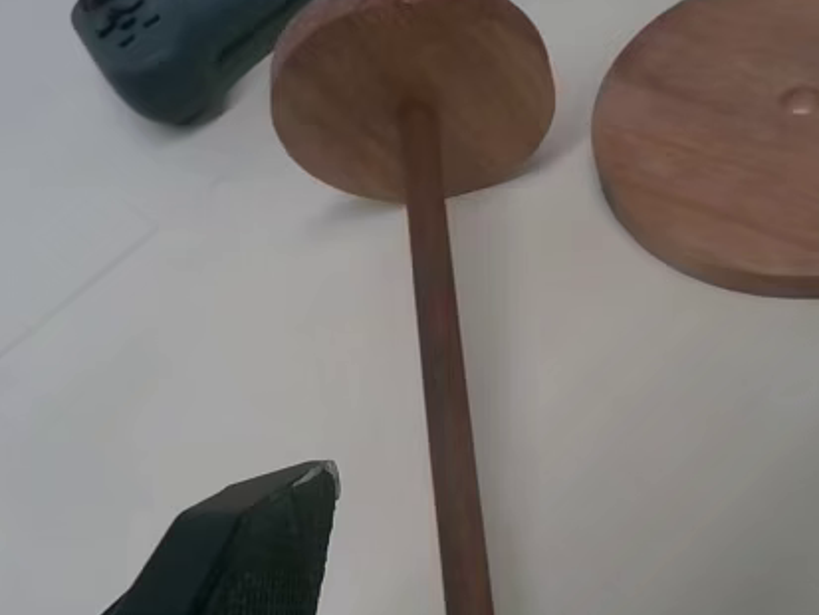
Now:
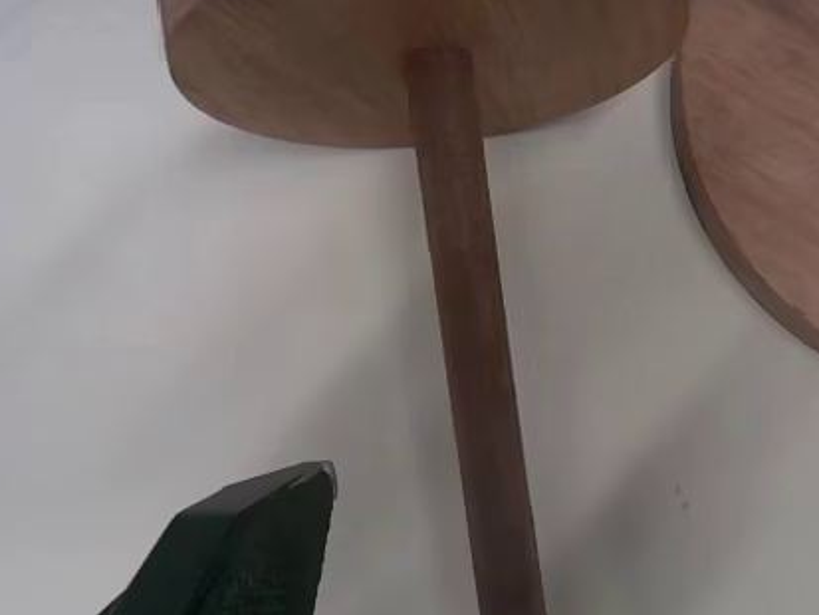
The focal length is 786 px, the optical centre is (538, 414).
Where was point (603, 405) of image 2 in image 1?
[549, 330]
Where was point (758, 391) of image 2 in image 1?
[657, 308]
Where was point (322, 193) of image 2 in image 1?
[378, 237]
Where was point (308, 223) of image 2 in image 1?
[368, 254]
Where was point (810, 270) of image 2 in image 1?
[680, 222]
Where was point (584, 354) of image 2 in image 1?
[536, 301]
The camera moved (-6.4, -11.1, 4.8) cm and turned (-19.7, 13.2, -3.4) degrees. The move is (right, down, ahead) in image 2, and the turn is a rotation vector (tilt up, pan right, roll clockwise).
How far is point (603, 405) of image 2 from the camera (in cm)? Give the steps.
Match in image 1: (549, 330)
Lens distortion: small
Corrected for the turn = (549, 330) rotated by (19.7, -13.2, 3.4) degrees = (369, 22)
Parallax in y = 22 - 405 = -383 px
Pixels from centre = 22 - 414 = -392 px
Depth = (focal length * move down - pixels from centre * move ahead) / parallax = (786 * (-11.1) - (-392) * 4.8) / (-383) = (-8724.6 - (-1881.6)) / (-383) = -6843 / (-383) = 17.9 cm
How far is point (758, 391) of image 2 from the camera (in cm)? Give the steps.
Match in image 1: (657, 308)
Lens distortion: small
Corrected for the turn = (657, 308) rotated by (19.7, -13.2, 3.4) degrees = (492, 11)
Parallax in y = 11 - 391 = -380 px
Pixels from centre = 11 - 414 = -403 px
Depth = (focal length * move down - pixels from centre * move ahead) / parallax = (786 * (-11.1) - (-403) * 4.8) / (-380) = (-8724.6 - (-1934.4)) / (-380) = -6790.2 / (-380) = 17.9 cm
